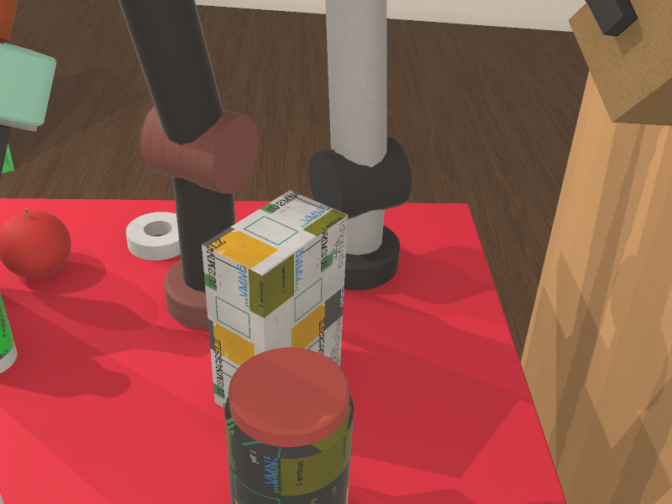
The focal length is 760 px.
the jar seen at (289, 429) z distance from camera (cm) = 47.2
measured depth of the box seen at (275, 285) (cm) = 56.9
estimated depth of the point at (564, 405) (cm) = 96.0
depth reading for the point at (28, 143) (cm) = 271.3
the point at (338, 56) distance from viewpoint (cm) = 70.8
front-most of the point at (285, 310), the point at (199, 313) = point at (285, 310)
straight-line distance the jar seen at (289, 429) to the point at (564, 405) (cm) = 58.7
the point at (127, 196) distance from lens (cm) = 244.3
